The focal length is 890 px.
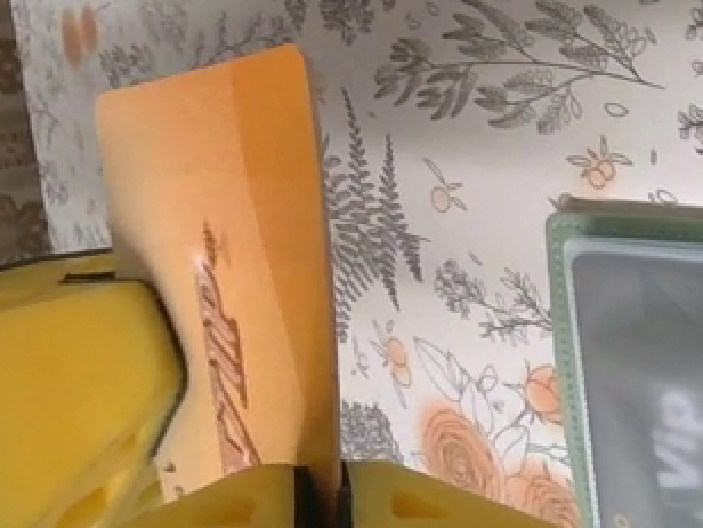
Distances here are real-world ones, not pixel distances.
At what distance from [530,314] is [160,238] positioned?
0.531 ft

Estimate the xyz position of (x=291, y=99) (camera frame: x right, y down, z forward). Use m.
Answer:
(-0.006, -0.016, 0.086)

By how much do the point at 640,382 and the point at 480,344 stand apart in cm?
7.1

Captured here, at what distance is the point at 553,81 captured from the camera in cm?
22.6

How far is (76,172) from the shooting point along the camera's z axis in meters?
0.607

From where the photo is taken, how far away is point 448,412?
303mm

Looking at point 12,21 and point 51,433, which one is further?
point 12,21

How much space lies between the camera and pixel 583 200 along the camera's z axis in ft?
0.751

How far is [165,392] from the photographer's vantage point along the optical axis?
119 millimetres

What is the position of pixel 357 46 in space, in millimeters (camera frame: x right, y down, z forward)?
(2, -73, 294)

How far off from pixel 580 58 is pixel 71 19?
0.413 meters

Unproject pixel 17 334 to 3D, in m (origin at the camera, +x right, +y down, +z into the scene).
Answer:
(-0.044, 0.009, 0.117)

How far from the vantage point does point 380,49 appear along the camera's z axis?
283mm

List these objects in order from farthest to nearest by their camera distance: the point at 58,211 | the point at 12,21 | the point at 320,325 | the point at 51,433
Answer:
1. the point at 12,21
2. the point at 58,211
3. the point at 51,433
4. the point at 320,325

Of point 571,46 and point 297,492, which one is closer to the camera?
point 297,492

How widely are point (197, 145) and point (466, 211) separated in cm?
17.6

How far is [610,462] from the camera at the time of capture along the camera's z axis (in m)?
0.230

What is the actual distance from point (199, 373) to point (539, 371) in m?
0.163

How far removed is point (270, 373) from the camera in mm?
98

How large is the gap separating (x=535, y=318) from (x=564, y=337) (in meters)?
0.021

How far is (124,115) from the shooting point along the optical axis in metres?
0.113

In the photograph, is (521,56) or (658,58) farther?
(521,56)

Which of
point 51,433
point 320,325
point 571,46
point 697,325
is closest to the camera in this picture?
point 320,325
